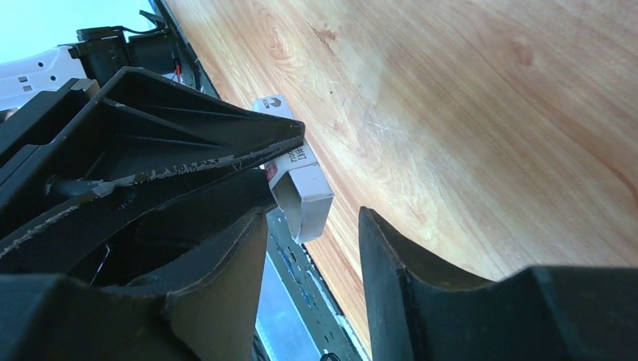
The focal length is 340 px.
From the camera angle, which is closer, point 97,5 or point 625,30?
point 625,30

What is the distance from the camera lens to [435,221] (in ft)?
0.544

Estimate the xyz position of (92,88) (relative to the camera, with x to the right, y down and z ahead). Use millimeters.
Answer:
(-93, -38, 137)

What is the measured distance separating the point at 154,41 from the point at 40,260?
0.493 metres

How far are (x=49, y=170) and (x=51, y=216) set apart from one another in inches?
0.80

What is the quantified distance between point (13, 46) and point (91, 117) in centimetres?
79.6

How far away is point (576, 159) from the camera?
103mm

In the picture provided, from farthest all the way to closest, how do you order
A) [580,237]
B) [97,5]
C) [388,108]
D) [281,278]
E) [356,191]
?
[97,5] → [281,278] → [356,191] → [388,108] → [580,237]

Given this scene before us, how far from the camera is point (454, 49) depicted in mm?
125

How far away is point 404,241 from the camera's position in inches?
3.96

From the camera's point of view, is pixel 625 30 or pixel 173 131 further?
pixel 173 131

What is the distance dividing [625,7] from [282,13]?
0.186m

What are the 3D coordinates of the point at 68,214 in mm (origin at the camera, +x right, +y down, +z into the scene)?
(-71, 10, 94)

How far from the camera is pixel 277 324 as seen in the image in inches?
22.16

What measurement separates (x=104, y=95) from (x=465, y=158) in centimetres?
14.3

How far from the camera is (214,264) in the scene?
8.4 centimetres

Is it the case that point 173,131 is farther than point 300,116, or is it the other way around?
point 300,116

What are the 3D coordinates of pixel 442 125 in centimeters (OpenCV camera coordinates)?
(5.1, -2.3, 14.2)

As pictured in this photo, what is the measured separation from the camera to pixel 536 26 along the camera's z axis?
3.93 inches

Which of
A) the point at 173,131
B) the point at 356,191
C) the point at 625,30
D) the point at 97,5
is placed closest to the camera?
the point at 625,30

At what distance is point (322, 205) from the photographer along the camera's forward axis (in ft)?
0.468

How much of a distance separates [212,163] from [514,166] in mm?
109

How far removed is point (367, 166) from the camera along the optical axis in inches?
7.86
